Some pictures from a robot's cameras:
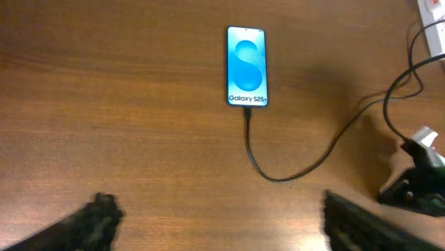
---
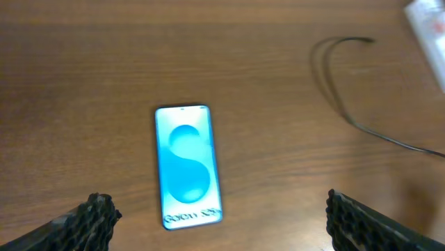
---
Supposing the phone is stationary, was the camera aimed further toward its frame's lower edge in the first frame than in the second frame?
yes

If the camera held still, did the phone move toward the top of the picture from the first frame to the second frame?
no

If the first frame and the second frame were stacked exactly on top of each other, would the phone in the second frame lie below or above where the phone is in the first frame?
below

